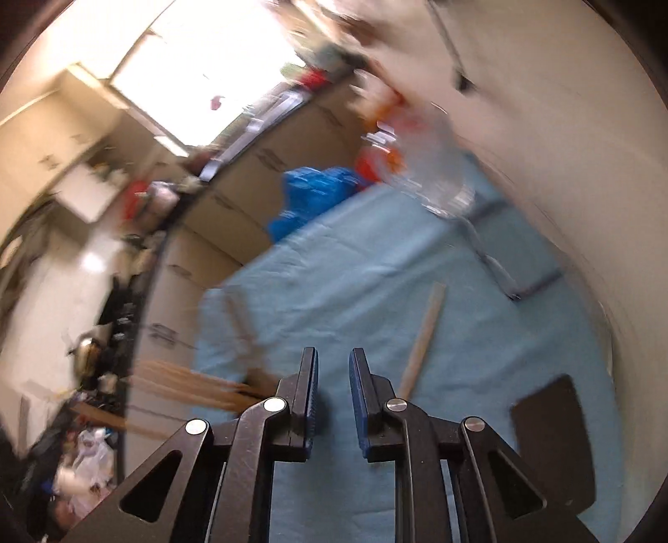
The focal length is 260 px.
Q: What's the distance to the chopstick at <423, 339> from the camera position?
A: approx. 285 mm
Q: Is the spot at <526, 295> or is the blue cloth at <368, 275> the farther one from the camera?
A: the blue cloth at <368, 275>
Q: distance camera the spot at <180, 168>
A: approx. 1564 mm
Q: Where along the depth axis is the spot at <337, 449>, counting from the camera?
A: approx. 273 mm
